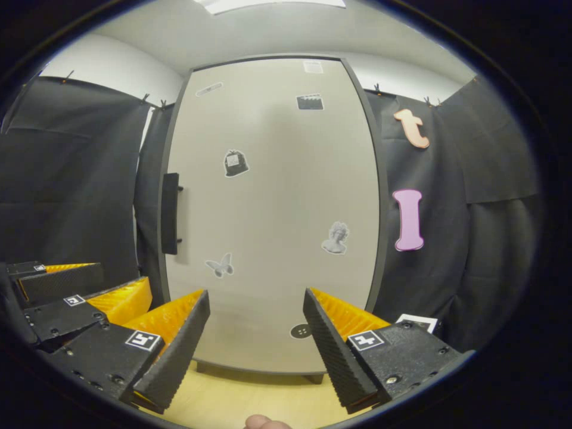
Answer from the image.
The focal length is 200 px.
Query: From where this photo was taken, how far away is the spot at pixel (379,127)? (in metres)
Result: Around 0.774 m.
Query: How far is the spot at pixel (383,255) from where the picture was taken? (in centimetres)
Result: Its depth is about 26.3 cm.
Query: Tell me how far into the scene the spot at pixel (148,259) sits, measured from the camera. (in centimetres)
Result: About 67.1 cm.
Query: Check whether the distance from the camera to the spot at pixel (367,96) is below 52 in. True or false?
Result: true
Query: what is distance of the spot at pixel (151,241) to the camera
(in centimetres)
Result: 68.4 cm, roughly.
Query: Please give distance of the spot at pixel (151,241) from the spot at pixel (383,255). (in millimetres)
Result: They're about 857 mm apart.
